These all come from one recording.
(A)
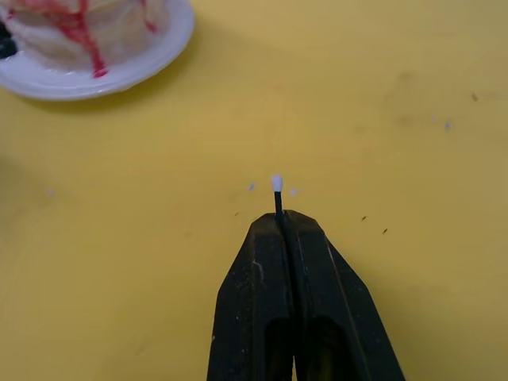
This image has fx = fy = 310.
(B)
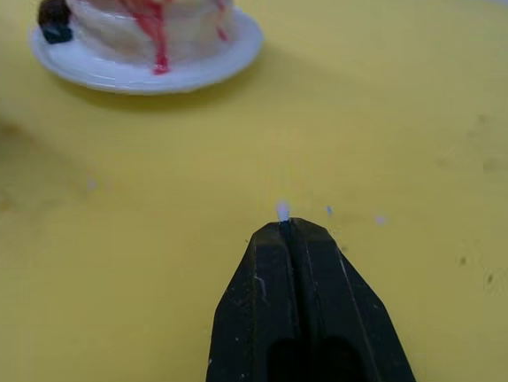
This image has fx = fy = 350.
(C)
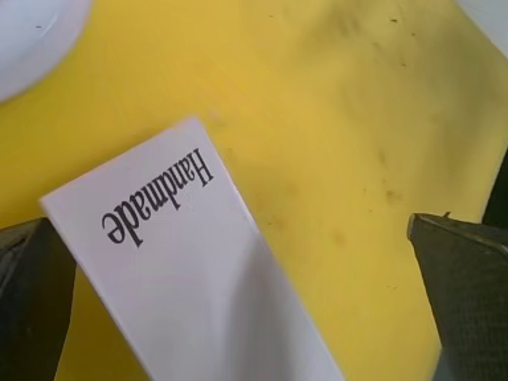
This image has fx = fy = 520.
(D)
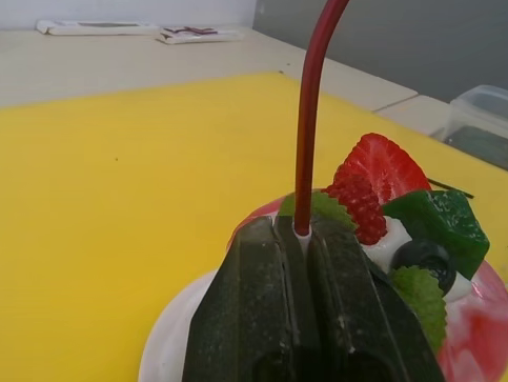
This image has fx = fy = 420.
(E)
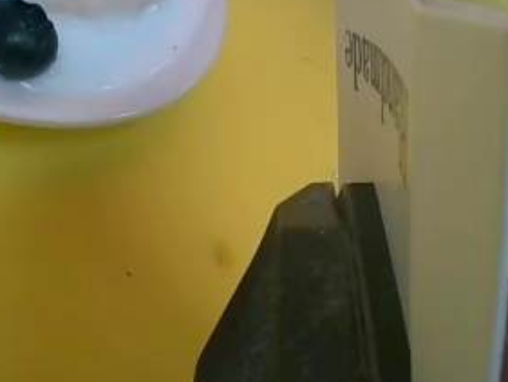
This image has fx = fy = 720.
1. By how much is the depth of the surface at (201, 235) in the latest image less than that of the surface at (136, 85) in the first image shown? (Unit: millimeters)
26 mm
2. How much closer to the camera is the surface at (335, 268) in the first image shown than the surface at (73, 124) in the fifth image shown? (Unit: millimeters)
54 mm
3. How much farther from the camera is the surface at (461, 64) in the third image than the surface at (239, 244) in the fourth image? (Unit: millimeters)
240 mm
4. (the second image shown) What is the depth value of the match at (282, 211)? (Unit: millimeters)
126 mm
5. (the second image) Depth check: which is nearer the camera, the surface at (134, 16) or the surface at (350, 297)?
the surface at (350, 297)
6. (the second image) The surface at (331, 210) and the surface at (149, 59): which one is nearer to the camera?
the surface at (331, 210)
